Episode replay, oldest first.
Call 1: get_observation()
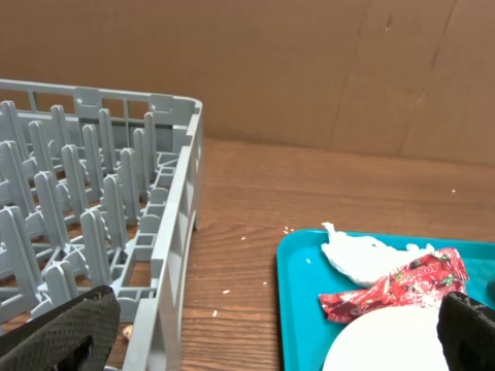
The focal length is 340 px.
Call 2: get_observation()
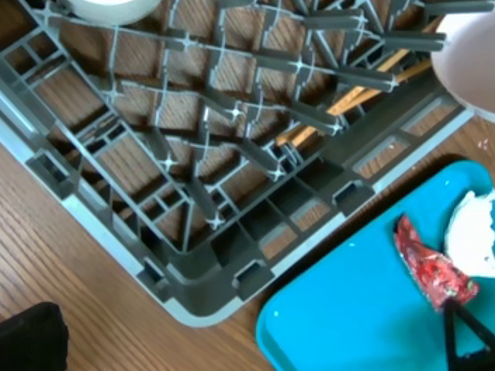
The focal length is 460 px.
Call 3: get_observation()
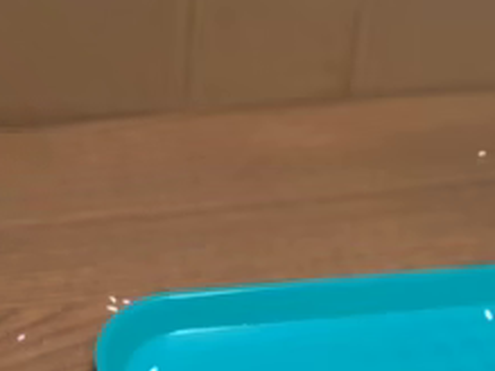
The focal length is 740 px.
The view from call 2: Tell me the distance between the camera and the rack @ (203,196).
Estimated at 36.0 centimetres.
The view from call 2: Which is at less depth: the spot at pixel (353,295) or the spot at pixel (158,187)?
Should be the spot at pixel (158,187).
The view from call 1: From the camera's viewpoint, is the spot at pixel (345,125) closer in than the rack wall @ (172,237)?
no
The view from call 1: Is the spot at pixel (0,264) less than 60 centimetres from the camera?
yes
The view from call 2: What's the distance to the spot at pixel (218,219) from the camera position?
About 33.9 centimetres from the camera.
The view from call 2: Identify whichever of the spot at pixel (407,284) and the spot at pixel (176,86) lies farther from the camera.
The spot at pixel (407,284).
